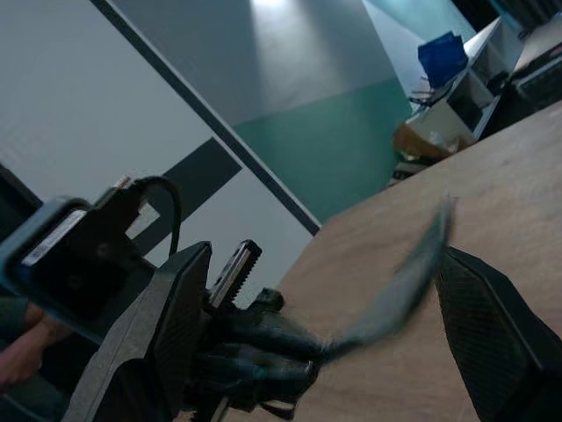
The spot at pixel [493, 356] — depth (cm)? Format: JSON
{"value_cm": 7.5}
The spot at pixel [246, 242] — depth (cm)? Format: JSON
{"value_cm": 20.0}
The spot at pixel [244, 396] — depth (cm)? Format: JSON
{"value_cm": 12.8}
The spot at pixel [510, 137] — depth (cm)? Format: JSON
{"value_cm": 50.9}
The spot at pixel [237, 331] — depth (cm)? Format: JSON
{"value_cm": 14.6}
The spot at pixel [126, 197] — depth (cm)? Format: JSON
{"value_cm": 19.0}
